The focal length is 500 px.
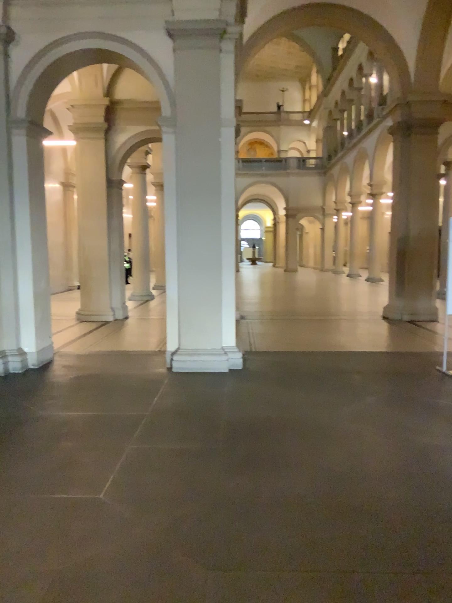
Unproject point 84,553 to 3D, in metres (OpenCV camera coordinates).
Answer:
(-0.71, 1.31, 2.52)

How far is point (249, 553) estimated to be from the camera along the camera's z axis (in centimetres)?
252

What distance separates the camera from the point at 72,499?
10.1 feet

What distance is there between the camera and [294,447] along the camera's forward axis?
384 cm

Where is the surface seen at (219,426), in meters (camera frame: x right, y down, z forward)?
(-0.05, 1.14, 4.32)

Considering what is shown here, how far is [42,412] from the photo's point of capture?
4.65 meters

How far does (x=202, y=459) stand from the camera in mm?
3641

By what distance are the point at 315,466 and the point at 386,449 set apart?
0.65 m

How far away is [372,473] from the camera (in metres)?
3.39

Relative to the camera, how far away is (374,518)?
284 cm

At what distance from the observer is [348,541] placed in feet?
8.61

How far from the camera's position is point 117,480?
10.9ft

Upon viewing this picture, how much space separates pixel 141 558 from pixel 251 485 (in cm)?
96

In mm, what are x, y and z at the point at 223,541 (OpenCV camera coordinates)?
(-7, 1296, 2615)
